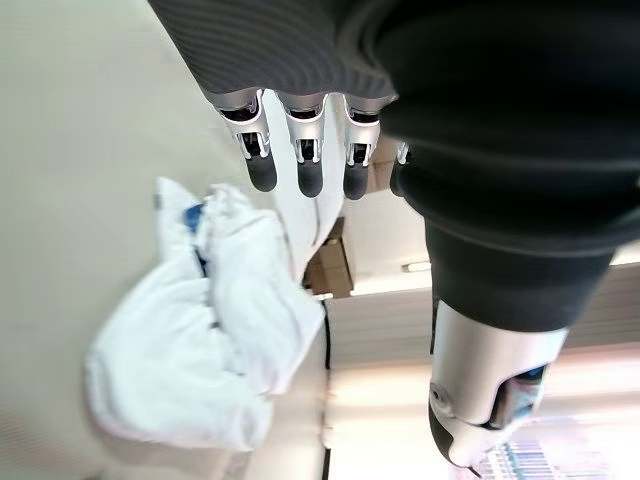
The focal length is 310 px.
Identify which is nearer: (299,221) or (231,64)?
(231,64)

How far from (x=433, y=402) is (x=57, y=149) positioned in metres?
0.314

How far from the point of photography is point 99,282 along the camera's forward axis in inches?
10.36

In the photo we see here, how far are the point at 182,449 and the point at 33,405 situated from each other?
5.80 inches

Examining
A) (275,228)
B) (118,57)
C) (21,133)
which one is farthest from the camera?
(275,228)

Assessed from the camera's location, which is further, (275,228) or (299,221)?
(299,221)

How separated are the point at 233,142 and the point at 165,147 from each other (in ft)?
0.549

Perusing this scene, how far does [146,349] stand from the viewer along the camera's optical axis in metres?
0.286

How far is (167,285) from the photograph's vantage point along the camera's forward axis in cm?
31.8

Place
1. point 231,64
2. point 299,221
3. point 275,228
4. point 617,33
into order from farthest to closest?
1. point 299,221
2. point 275,228
3. point 231,64
4. point 617,33

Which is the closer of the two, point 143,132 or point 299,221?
point 143,132

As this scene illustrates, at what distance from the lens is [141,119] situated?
1.054 feet

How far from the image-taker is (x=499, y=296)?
5.6 cm

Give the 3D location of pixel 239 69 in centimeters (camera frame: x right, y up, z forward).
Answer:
(-2.2, 4.6, 7.6)

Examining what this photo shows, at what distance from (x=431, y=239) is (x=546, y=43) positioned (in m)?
0.035

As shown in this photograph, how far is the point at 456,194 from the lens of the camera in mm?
54

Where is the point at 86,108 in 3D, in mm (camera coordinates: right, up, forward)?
(-211, 130, 267)

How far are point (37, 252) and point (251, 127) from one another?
0.212 m

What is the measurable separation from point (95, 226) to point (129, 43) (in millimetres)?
202

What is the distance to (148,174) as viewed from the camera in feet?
1.050

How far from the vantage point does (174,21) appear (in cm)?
6.3

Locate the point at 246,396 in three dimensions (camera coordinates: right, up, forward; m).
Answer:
(-0.092, -0.150, 0.340)

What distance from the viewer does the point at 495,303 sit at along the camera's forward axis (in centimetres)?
5.7
